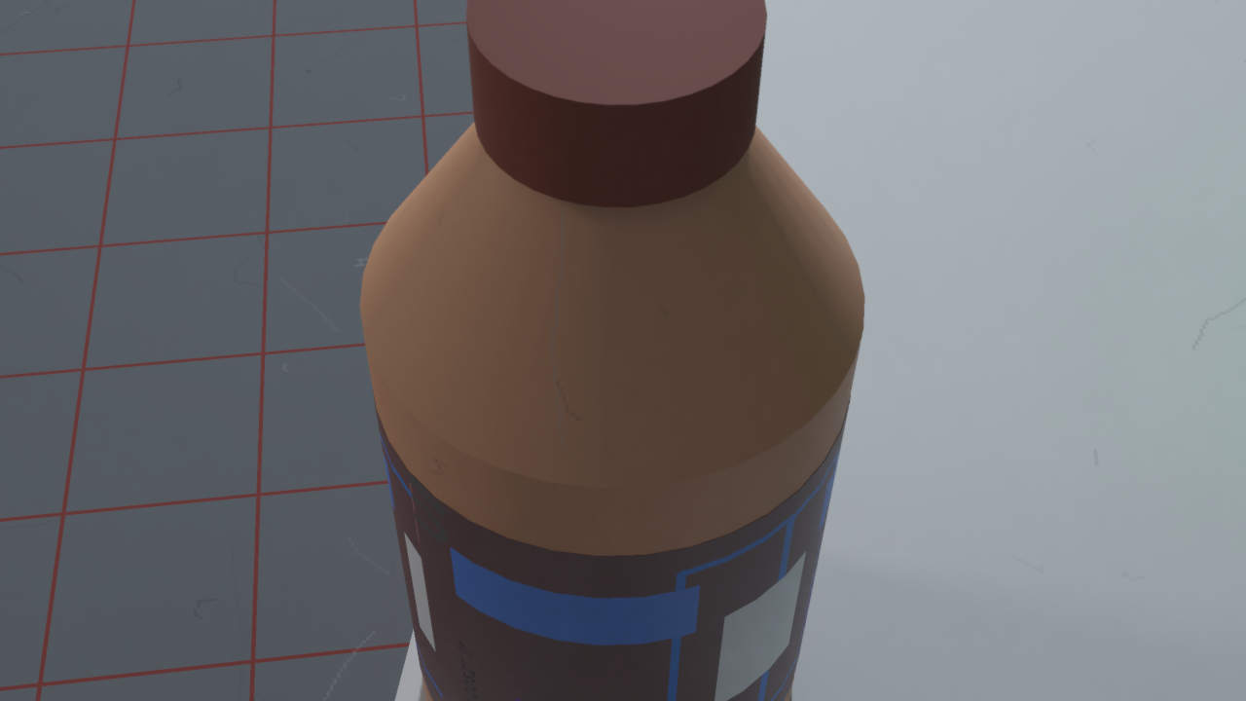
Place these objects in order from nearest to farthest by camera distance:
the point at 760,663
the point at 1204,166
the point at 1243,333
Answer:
1. the point at 760,663
2. the point at 1243,333
3. the point at 1204,166

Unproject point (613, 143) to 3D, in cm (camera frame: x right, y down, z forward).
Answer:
(-0.1, -2.0, 14.3)

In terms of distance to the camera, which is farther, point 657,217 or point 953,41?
point 953,41

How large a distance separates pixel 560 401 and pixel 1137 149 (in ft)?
0.724

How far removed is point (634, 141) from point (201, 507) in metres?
0.154

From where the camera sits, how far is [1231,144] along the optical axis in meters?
0.336

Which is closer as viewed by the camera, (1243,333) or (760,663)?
(760,663)

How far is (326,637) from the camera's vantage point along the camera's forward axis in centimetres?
25.1

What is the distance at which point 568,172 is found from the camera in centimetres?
14.7

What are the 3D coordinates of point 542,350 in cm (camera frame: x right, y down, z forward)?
(-0.8, 0.0, 15.6)

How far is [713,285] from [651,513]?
0.086 feet

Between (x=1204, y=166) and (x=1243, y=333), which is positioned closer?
(x=1243, y=333)

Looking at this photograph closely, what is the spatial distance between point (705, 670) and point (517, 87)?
8.6 centimetres

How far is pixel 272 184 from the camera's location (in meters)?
0.325

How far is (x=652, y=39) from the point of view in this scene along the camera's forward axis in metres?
0.146

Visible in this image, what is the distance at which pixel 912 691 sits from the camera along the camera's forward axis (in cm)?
24.4

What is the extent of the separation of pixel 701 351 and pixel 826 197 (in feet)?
0.566

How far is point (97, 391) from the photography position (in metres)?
0.285

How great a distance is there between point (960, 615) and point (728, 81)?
0.139 m

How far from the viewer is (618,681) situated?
19.0 cm

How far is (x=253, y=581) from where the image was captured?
25.8cm

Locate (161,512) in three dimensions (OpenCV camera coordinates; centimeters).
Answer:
(-8.2, 2.9, 26.7)

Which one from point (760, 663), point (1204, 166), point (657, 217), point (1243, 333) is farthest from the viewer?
point (1204, 166)
